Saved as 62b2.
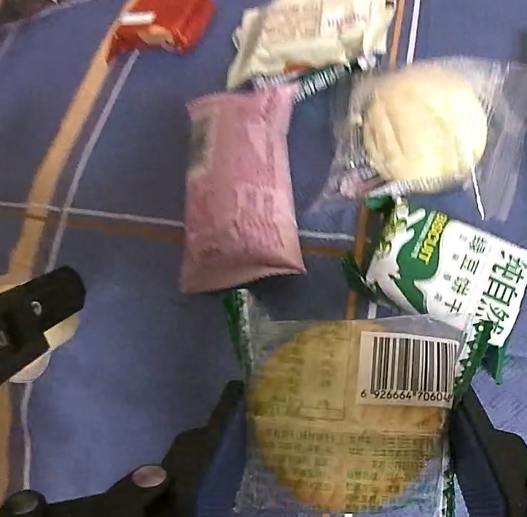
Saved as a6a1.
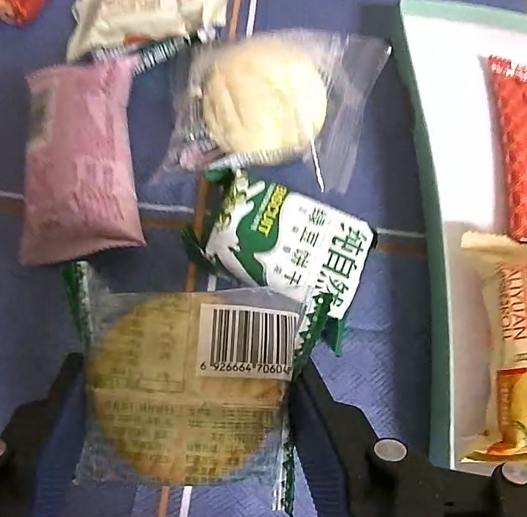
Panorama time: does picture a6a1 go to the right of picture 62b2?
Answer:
Yes
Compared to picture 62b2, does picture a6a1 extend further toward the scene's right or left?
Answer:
Right
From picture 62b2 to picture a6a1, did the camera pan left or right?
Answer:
Right
